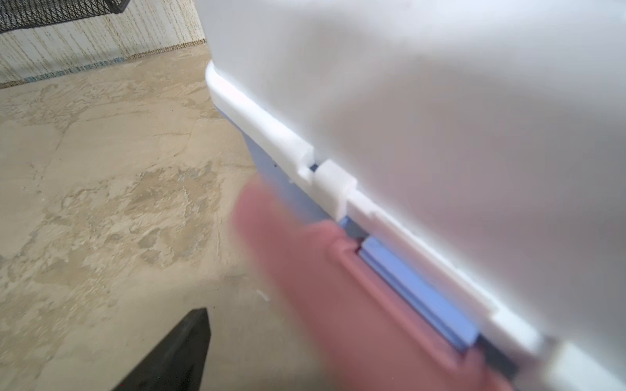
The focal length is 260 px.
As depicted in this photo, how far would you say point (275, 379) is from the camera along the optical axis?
0.125 m

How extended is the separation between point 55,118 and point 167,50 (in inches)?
6.68

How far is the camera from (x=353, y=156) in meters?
0.073

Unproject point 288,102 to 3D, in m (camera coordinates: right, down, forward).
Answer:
(-0.008, -0.029, 0.084)

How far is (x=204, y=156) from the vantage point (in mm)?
215

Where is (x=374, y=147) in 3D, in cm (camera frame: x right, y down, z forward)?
(1.5, -1.1, 6.5)

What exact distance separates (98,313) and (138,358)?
0.040 meters

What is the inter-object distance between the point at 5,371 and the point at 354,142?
0.694 feet

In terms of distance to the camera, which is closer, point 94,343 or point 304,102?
point 304,102

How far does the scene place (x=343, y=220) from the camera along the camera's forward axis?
3.39 inches

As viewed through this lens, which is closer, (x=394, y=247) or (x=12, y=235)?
(x=394, y=247)

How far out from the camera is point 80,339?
0.145m

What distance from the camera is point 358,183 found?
77mm

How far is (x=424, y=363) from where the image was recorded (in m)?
0.086

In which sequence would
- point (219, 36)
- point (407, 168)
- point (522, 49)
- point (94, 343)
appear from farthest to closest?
point (94, 343)
point (219, 36)
point (407, 168)
point (522, 49)

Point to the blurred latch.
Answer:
[350, 297]

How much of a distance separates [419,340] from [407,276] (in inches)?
0.65

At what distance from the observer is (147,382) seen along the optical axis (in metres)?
0.066
